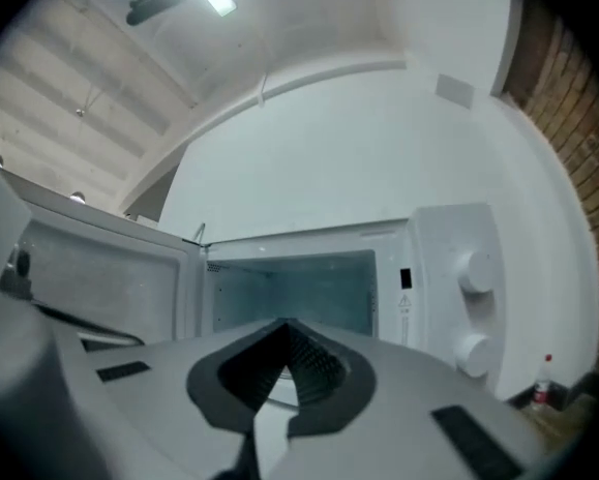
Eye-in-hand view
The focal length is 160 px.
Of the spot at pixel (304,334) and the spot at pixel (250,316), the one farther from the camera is the spot at pixel (250,316).
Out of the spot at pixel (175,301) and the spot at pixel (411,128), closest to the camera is the spot at pixel (175,301).
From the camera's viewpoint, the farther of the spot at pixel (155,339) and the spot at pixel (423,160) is the spot at pixel (423,160).
